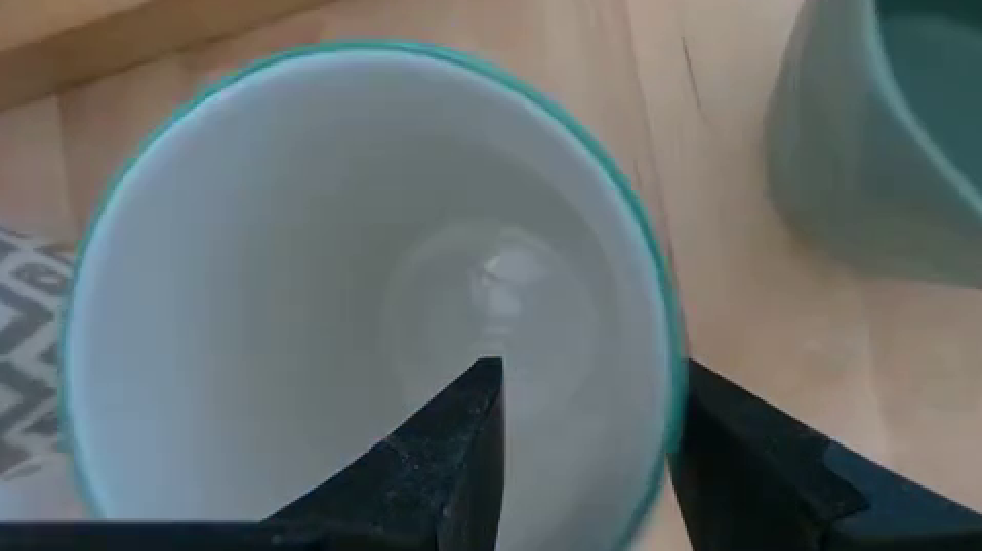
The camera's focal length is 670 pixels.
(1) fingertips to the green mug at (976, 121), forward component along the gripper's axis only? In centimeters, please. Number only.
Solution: 7.7
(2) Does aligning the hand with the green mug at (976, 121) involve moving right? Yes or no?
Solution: yes
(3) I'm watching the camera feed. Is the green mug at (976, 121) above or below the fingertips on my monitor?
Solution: above
